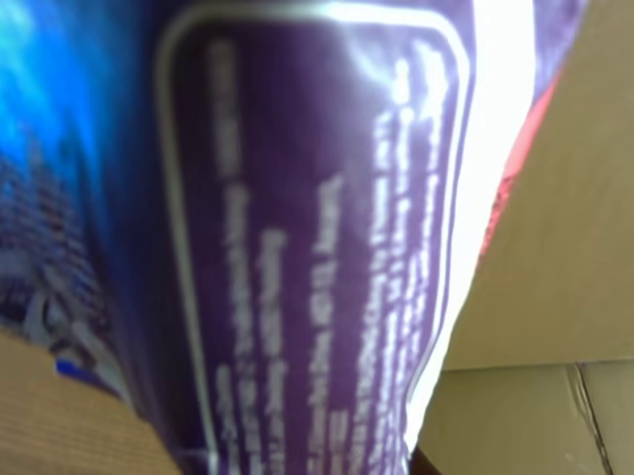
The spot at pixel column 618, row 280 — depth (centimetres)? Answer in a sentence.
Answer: From the viewpoint of this photo, the spot at pixel column 618, row 280 is 42.6 centimetres away.
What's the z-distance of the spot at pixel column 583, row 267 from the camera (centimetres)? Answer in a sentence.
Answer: Seen from the camera, the spot at pixel column 583, row 267 lies at a depth of 40.4 centimetres.
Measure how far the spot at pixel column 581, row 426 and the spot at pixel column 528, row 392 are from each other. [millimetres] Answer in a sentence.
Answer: The segment joining the spot at pixel column 581, row 426 and the spot at pixel column 528, row 392 has a length of 90 millimetres.
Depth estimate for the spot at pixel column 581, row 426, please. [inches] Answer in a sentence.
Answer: The camera is separated from the spot at pixel column 581, row 426 by 27.7 inches.
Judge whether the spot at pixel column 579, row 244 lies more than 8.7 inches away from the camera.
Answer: Yes
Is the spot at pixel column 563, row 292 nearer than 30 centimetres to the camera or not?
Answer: No
